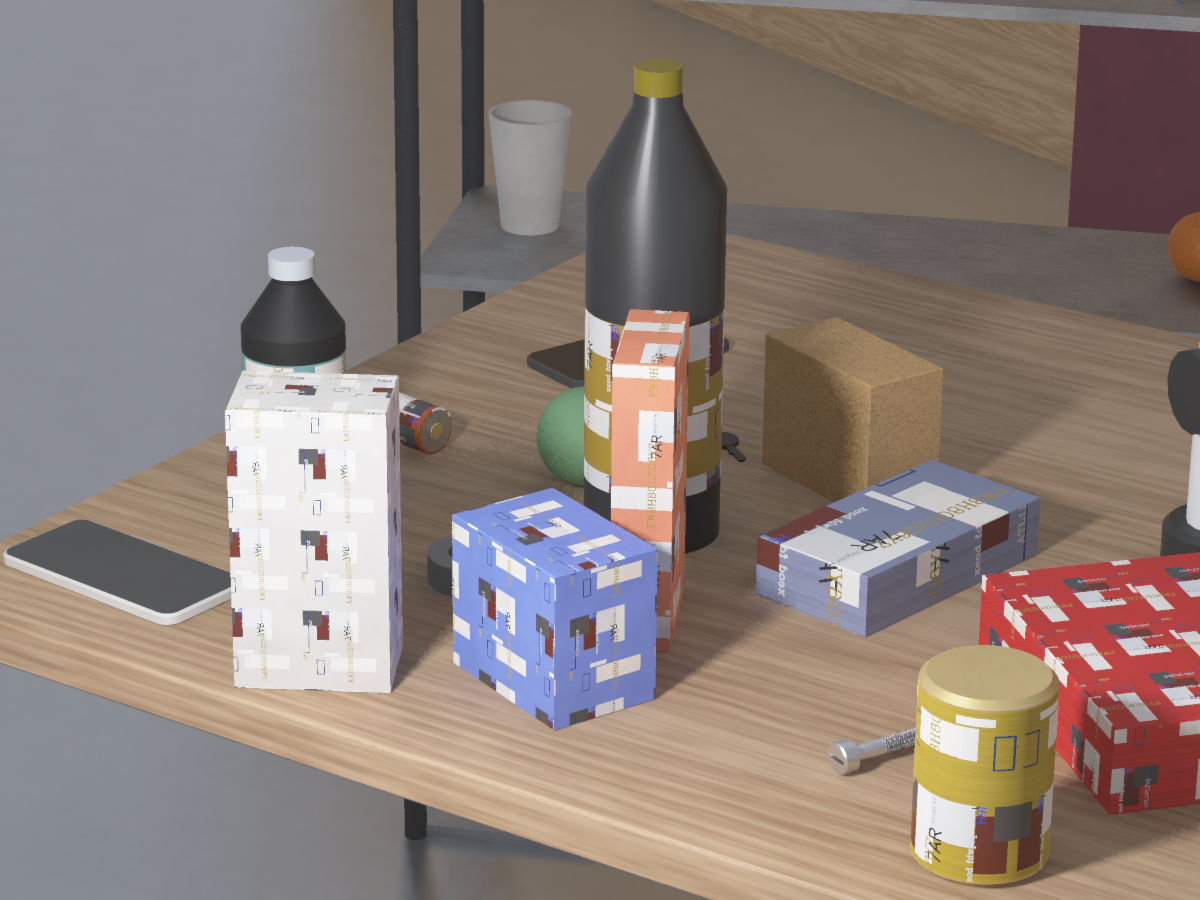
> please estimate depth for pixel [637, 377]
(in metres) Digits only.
2.08
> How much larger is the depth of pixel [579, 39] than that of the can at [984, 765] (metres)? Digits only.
4.15
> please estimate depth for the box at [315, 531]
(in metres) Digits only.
2.06
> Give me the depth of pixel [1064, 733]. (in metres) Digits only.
2.02
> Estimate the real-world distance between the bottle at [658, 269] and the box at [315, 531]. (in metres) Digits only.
0.29
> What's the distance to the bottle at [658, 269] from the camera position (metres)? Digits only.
2.20
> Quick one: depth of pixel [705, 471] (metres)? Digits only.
2.27
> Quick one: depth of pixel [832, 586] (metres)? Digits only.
2.18
